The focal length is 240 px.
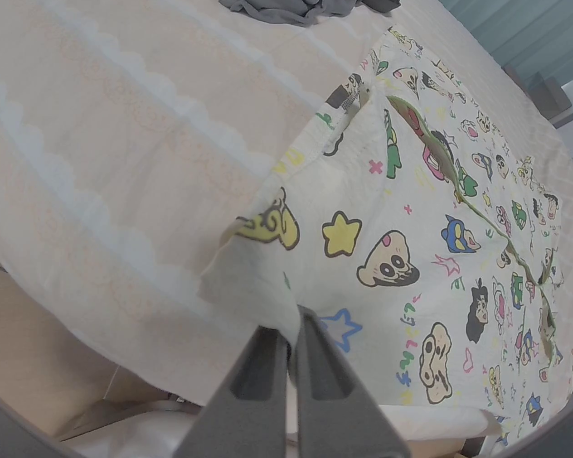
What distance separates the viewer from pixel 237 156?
5.02 inches

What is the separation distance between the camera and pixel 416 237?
0.15 m

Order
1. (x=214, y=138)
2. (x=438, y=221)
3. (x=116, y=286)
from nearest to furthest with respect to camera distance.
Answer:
(x=116, y=286) < (x=214, y=138) < (x=438, y=221)

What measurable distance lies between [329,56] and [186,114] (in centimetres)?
15.4

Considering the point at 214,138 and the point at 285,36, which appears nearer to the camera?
the point at 214,138

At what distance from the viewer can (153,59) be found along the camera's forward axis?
0.12 metres

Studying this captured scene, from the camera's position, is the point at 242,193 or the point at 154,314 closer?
the point at 154,314

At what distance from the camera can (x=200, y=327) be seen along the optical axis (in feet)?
0.36

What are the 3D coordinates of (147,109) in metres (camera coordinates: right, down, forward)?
(-0.081, -0.065, 0.111)

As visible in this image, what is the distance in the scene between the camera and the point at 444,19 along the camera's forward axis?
0.50 m

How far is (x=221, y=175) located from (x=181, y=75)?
7.5 cm

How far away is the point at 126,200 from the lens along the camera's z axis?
10.1cm

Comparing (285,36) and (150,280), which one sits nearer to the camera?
(150,280)

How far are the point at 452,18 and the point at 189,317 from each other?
4.169 feet

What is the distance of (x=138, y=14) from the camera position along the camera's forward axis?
116 millimetres

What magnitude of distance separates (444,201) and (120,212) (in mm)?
232

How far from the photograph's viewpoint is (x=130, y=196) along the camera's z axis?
4.03 inches

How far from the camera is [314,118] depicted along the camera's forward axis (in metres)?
0.16

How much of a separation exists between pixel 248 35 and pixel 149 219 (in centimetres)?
16.5

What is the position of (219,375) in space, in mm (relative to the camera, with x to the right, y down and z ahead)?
(-34, 77, 112)

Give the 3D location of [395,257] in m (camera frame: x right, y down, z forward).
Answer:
(0.068, 0.019, 0.141)

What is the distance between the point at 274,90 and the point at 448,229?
17.9 cm

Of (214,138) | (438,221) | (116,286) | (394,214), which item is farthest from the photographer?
(438,221)
